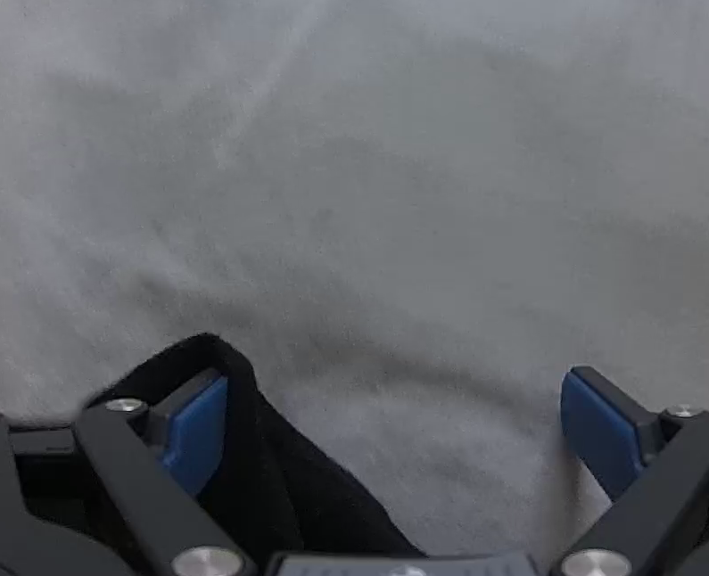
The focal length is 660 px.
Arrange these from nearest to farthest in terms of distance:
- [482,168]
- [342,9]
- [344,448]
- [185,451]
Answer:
[185,451]
[344,448]
[482,168]
[342,9]

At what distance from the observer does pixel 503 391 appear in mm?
153

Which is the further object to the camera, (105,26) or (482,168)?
(105,26)

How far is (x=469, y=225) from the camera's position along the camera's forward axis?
0.577 feet

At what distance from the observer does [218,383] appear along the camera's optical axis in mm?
124

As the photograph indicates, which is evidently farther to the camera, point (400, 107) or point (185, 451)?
point (400, 107)

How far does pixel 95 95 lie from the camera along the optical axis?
8.08 inches

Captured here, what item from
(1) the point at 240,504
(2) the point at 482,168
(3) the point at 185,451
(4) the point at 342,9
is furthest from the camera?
(4) the point at 342,9

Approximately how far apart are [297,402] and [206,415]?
0.141ft

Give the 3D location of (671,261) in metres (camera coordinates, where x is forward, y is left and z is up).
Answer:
(0.167, -0.086, 0.006)

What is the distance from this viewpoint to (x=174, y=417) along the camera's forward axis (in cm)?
10.1

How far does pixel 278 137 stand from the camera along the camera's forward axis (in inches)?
7.60

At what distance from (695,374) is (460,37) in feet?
0.438

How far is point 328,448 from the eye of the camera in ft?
0.490

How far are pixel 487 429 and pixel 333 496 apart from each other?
4.1 cm

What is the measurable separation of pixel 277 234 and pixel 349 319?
1.25 inches

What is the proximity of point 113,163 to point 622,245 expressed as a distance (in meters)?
0.151

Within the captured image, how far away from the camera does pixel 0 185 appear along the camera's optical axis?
18.9 centimetres

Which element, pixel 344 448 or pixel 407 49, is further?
pixel 407 49

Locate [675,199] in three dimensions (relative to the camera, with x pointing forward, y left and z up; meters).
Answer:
(0.176, -0.093, 0.024)

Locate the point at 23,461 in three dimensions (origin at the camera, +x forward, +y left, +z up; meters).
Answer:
(0.081, 0.045, -0.025)

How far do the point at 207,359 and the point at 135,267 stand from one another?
0.044 metres

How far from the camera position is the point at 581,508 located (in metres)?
0.139
